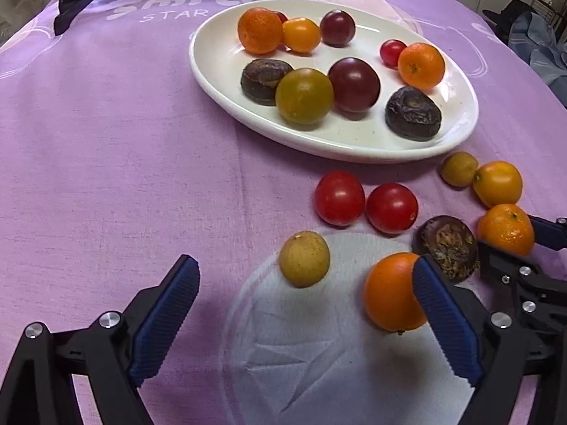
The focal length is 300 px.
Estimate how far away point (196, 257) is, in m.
0.145
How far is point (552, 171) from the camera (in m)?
0.236
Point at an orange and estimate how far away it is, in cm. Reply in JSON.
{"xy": [391, 304], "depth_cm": 11.9}
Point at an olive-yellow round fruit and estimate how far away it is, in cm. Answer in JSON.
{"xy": [305, 255], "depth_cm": 13.4}
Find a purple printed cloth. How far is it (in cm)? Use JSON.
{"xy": [84, 161], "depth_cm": 16.6}
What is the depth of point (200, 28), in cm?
22.3
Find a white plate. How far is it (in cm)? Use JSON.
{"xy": [219, 59], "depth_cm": 23.5}
